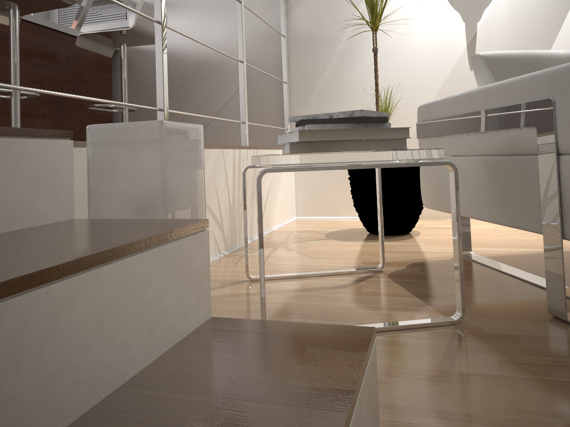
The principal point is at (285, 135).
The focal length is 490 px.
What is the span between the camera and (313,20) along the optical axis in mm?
3096

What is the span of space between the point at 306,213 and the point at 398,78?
1.01 meters

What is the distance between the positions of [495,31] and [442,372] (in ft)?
7.74

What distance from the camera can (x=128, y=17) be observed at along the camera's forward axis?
349 cm

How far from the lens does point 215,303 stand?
133 centimetres

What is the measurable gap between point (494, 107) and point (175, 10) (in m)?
2.57

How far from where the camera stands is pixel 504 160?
129cm

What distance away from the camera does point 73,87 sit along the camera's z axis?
3.04 metres

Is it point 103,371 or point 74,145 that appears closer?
point 103,371

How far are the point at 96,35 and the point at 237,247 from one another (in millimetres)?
1525

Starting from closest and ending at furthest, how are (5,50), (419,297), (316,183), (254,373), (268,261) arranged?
1. (254,373)
2. (419,297)
3. (268,261)
4. (5,50)
5. (316,183)

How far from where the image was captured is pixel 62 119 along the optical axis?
2.94 meters

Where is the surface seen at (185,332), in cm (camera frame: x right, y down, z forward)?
(-14, 27, 67)

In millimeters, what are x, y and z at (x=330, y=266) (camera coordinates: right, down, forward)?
(161, 463, 1730)

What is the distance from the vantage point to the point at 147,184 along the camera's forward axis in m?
1.00

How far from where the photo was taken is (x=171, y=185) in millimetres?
1011

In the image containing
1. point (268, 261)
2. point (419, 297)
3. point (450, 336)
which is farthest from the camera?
point (268, 261)

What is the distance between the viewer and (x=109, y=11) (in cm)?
350

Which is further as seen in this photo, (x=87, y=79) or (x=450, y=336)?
(x=87, y=79)

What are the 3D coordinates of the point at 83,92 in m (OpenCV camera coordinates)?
(-1.29, -0.28, 3.13)

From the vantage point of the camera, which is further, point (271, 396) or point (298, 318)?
point (298, 318)

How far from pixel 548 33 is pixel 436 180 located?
1560 mm

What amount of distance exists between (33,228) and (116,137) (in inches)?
12.9
